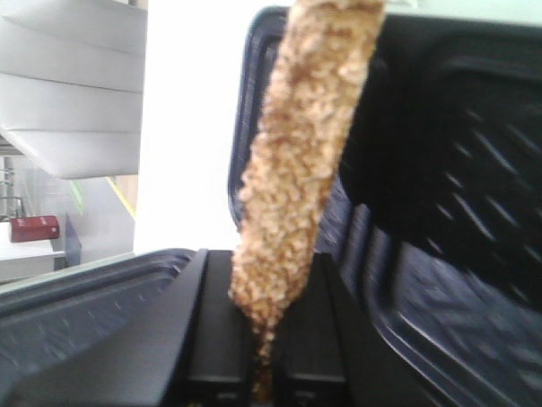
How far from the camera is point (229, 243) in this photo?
42.6 cm

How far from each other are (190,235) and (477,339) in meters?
0.377

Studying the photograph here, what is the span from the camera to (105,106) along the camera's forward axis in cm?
126.4

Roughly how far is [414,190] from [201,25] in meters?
0.346

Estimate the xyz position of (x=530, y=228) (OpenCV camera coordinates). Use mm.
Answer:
(84, 8, 145)

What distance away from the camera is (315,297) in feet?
0.311

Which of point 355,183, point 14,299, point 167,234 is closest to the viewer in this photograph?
point 355,183

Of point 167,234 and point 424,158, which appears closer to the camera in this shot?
point 424,158

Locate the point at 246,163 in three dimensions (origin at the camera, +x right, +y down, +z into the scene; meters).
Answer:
(-0.016, -0.026, 0.284)

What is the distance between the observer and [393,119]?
0.603ft

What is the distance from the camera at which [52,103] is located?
1203 millimetres

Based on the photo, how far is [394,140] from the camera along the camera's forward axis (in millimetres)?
185

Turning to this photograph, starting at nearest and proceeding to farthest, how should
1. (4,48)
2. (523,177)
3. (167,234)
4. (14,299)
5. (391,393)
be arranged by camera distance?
(391,393) < (523,177) < (14,299) < (167,234) < (4,48)

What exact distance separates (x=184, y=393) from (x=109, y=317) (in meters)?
0.185

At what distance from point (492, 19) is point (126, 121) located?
4.175 ft

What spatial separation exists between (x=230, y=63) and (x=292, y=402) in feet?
1.212

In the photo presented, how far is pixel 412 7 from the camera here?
6.70 inches

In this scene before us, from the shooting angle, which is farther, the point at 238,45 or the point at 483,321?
the point at 238,45

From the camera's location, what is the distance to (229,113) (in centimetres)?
41.1

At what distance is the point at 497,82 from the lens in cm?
14.8

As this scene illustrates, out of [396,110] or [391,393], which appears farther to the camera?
[396,110]

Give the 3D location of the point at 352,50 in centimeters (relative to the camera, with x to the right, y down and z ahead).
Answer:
(1.4, -2.6, 7.3)

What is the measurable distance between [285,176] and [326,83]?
0.018m
